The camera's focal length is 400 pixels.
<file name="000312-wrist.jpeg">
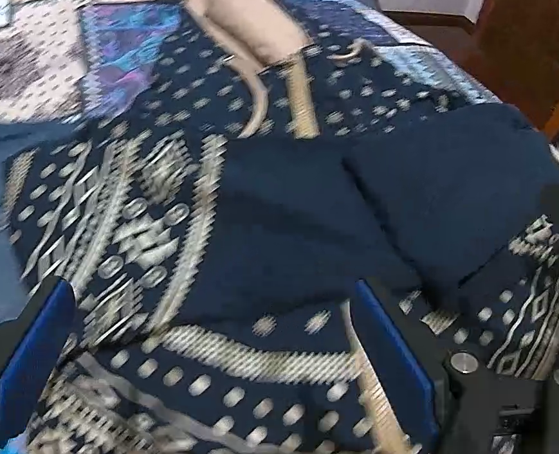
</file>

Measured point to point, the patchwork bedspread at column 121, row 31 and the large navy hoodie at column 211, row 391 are 16.6 inches apart.
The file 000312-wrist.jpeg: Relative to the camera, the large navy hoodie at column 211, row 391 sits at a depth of 8.0 inches.
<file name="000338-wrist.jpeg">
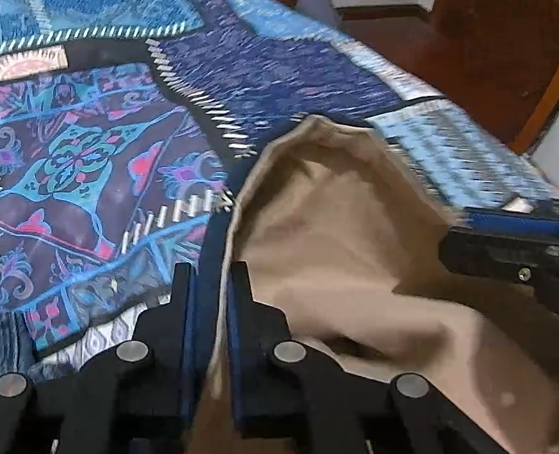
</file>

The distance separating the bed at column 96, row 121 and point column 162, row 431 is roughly 11.2 inches.
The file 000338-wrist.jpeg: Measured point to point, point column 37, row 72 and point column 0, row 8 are 4.4 inches apart.
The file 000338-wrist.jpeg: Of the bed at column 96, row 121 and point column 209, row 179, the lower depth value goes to point column 209, row 179.
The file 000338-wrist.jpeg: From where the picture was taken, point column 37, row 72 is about 11.2 inches away.
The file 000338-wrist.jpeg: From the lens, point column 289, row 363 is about 3.1 inches away.
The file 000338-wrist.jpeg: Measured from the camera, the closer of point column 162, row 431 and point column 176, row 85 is point column 162, row 431.
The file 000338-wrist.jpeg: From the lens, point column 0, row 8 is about 11.3 inches away.
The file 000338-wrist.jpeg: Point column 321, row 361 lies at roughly 3.2 inches from the camera.
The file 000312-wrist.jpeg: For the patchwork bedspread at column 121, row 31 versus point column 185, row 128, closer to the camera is point column 185, row 128.
